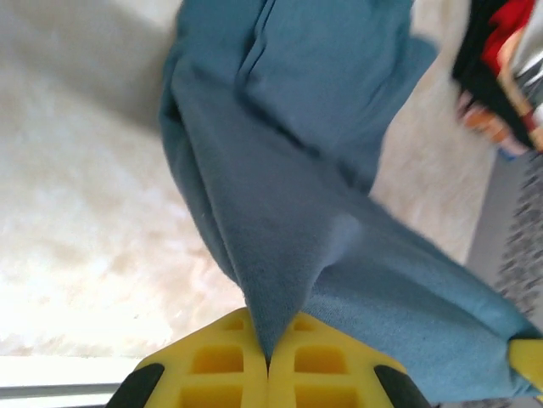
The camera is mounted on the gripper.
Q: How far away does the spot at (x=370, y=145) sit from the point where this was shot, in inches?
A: 14.2 in
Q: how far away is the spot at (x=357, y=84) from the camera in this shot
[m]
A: 0.326 m
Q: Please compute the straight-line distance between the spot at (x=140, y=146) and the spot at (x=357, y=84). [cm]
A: 21.8 cm
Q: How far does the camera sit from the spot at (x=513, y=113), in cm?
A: 50.0 cm
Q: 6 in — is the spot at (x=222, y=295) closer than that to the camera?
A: no
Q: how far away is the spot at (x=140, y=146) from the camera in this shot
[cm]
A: 21.8 cm
